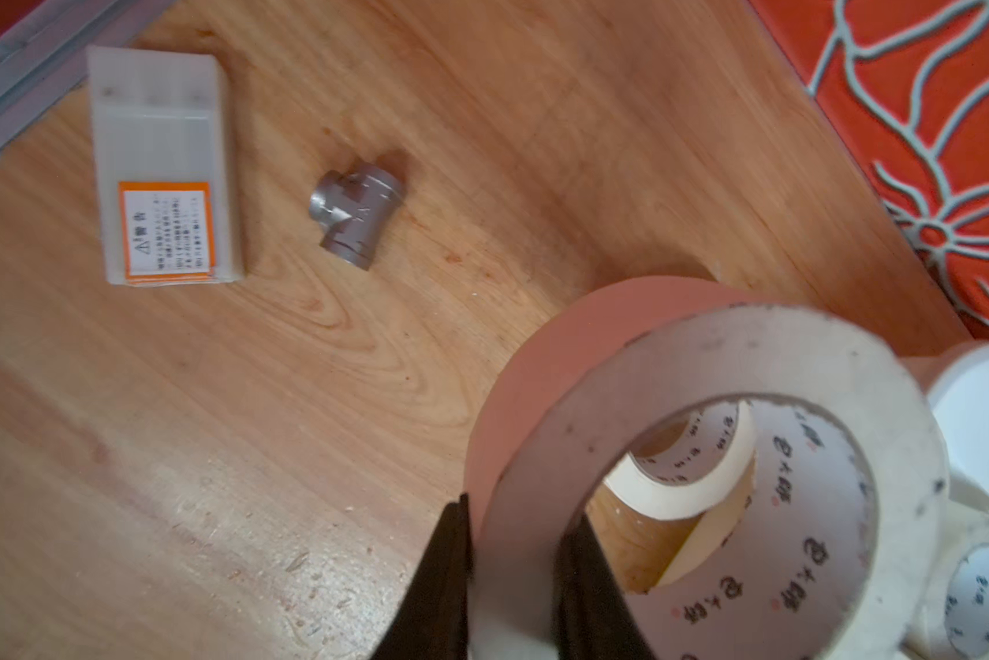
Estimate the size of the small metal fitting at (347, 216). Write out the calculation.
Actual span ~ 4.5 cm
Edges: (330, 251), (373, 165)
Span in pixels = sqrt((373 - 330)**2 + (251 - 165)**2) = 96 px
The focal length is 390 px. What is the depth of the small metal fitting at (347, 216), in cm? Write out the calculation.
Distance = focal length * actual span / span in pixels = 390 * 4.5 / 96 = 18.3 cm
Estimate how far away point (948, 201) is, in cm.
30.3
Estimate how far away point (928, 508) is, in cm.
8.7
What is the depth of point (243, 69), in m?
0.199
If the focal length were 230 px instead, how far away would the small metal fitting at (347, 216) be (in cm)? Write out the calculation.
Distance = focal length * actual span / span in pixels = 230 * 4.5 / 96 = 10.8 cm
